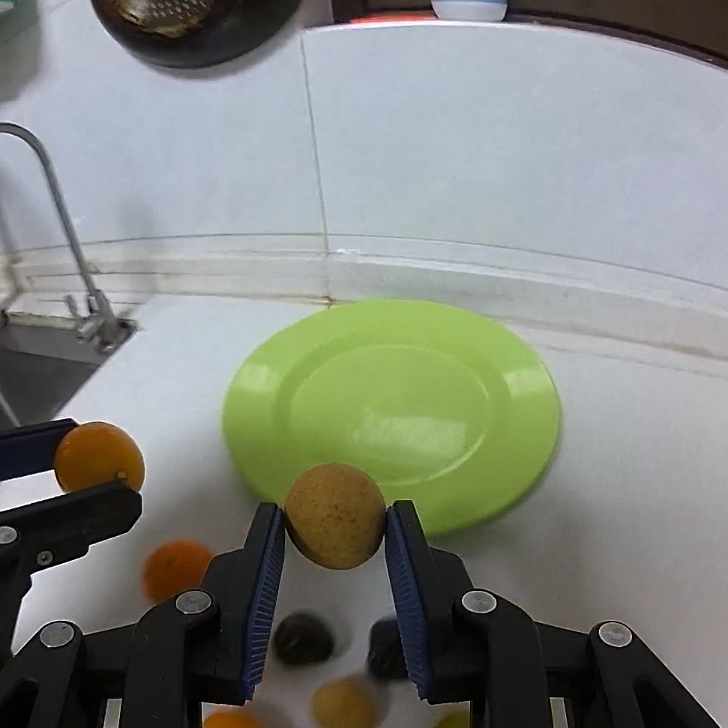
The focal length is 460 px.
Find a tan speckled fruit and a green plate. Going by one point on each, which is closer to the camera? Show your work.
Tan speckled fruit: pixel (334, 502), depth ≈ 11.3 cm
Green plate: pixel (429, 397), depth ≈ 30.6 cm
Compare the depths: 11.3 < 30.6
Answer: tan speckled fruit
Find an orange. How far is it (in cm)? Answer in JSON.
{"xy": [92, 455], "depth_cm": 13.7}
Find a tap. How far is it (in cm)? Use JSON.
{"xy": [100, 323], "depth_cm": 41.5}
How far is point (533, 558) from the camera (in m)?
0.215
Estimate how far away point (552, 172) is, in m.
0.291
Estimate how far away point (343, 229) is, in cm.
38.6
